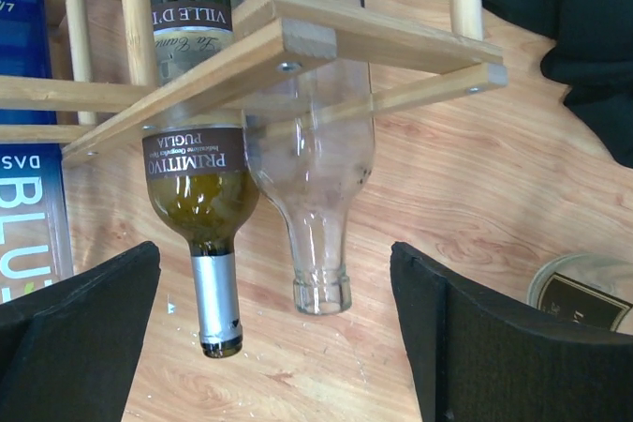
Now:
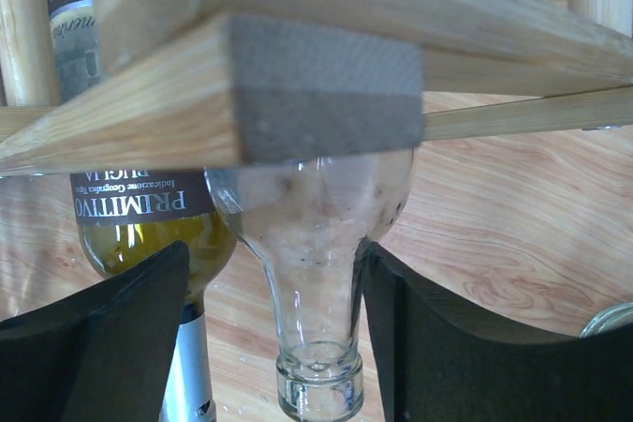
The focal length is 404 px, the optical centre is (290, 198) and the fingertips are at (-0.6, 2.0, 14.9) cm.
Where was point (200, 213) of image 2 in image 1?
[235, 169]
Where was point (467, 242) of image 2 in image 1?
[437, 211]
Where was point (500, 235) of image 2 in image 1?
[463, 205]
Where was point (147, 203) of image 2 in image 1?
[200, 160]
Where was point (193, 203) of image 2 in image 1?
[230, 162]
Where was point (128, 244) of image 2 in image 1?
[184, 194]
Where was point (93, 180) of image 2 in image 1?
[163, 146]
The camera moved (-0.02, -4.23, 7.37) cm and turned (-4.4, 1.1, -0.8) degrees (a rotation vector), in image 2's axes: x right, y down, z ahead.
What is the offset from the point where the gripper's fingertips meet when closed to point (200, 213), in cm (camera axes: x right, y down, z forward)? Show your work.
In image 1: (235, 169)
Lens distortion: small
Without the rotation = (235, 169) rotated by (4.4, -1.1, 0.8) degrees = (227, 137)
Parallax in y = 137 − 213 = -76 px
Pixels from centre = 137 − 198 = -61 px
Depth = (focal length × move down − pixels from centre × move ahead) / parallax = (404 × (-4.23) − (-61) × 7.37) / (-76) = (-1708.92 − (-449.57)) / (-76) = -1259.35 / (-76) = 16.6 cm
Right of the camera = (x − centre x) × depth / focal length = (200 − 290) × 16.6 / 404 = -3.7 cm
Down from the camera = (y − centre y) × depth / focal length = (213 − 198) × 16.6 / 404 = 0.6 cm
Offset = (right, down, depth) − fingertips = (-3.7, 0.6, 16.6) − (-0.6, 2.0, 14.9) = (-3.1, -1.4, 1.7) cm
Would closing now pinch that exact spot? no
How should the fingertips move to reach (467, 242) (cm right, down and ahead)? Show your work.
In image 1: (437, 211)
Lens distortion: small
Without the rotation = (437, 211) rotated by (4.4, -1.1, 0.8) degrees = (428, 182)
Parallax in y = 182 − 242 = -60 px
Pixels from centre = 182 − 198 = -16 px
Depth = (focal length × move down − pixels from centre × move ahead) / parallax = (404 × (-4.23) − (-16) × 7.37) / (-60) = (-1708.92 − (-117.92)) / (-60) = -1591 / (-60) = 26.5 cm
Right of the camera = (x − centre x) × depth / focal length = (467 − 290) × 26.5 / 404 = 11.6 cm
Down from the camera = (y − centre y) × depth / focal length = (242 − 198) × 26.5 / 404 = 2.9 cm
Offset = (right, down, depth) − fingertips = (11.6, 2.9, 26.5) − (-0.6, 2.0, 14.9) = (12.2, 0.9, 11.6) cm
Would closing now pinch that exact spot? no
